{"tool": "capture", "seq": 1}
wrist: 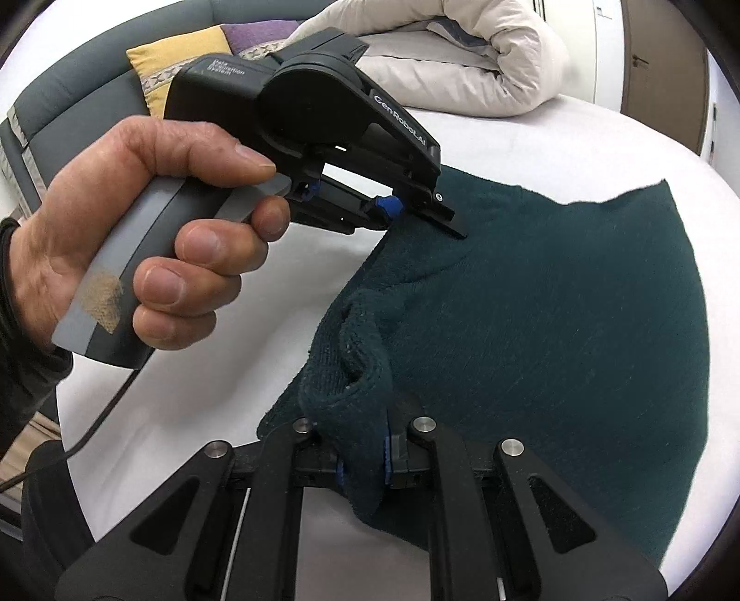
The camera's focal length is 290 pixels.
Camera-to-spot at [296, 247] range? ~25 centimetres
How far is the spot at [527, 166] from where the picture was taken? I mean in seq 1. ~31 centimetres
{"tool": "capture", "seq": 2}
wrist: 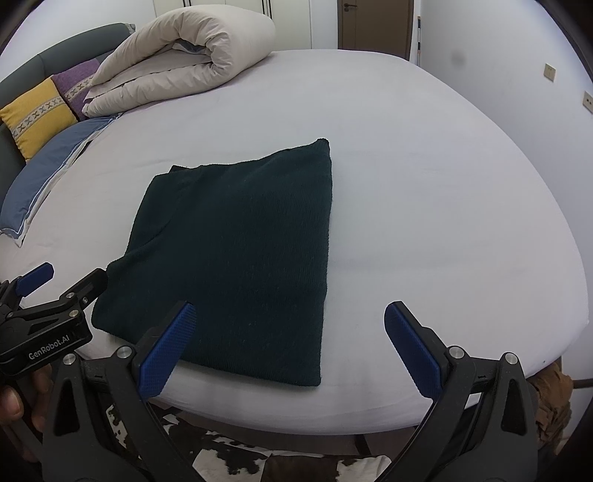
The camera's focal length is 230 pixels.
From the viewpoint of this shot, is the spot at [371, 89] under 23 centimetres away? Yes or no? no
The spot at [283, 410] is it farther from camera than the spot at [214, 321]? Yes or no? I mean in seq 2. no
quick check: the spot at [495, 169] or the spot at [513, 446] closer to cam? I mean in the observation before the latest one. the spot at [513, 446]
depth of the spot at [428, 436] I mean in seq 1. ~8 centimetres
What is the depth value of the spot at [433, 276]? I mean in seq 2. ~18 centimetres
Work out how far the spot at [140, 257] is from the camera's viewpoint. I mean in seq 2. ~19 centimetres
